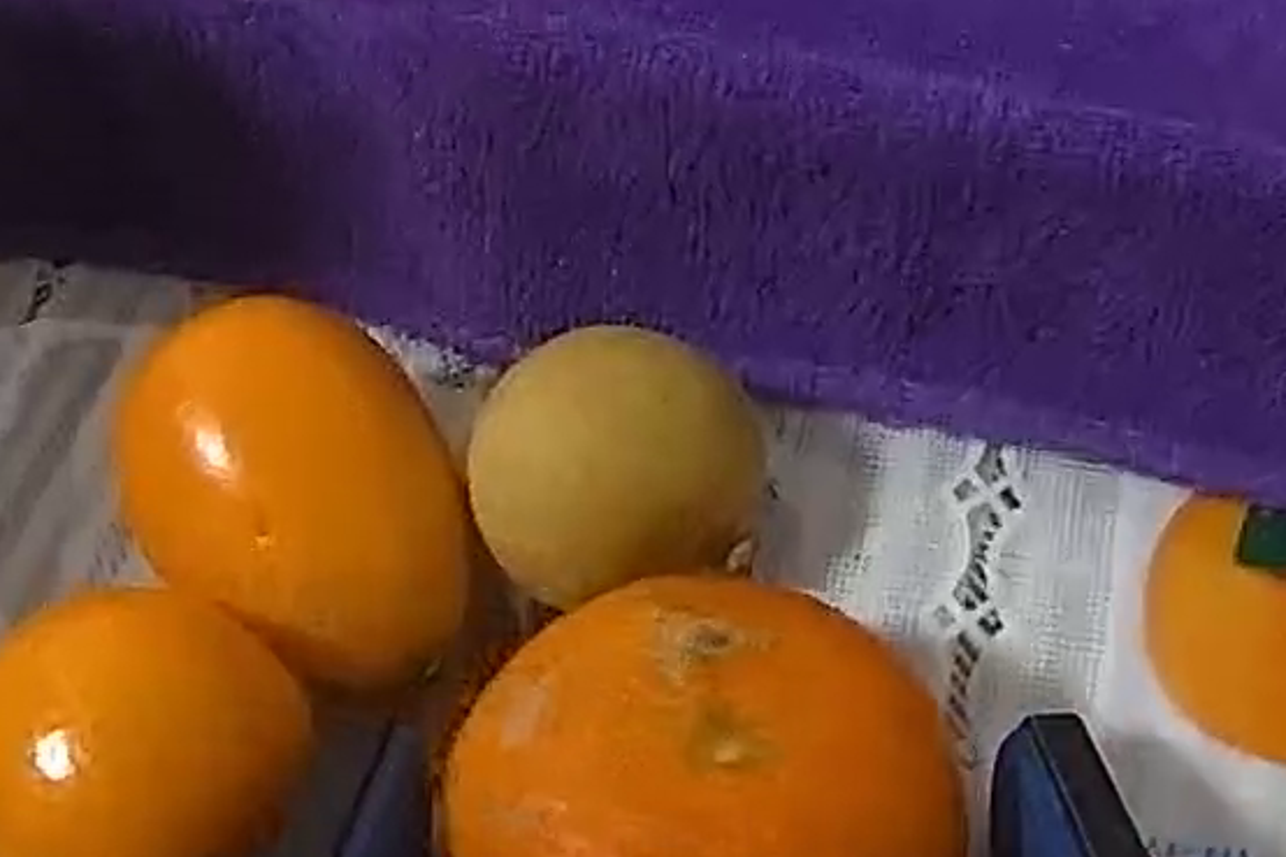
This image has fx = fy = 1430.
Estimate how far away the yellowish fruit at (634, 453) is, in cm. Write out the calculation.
Real size: about 2.8 cm
Endpoints: (470, 496), (762, 421)
Size in the image = sqrt((762 - 470)^2 + (496 - 421)^2) = 301 px
Distance from the camera = focal length * real size / size in the image = 1430 * 2.8 / 301 = 13.3 cm
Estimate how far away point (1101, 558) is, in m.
0.14
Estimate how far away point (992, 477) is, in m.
0.15
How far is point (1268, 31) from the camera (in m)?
0.18
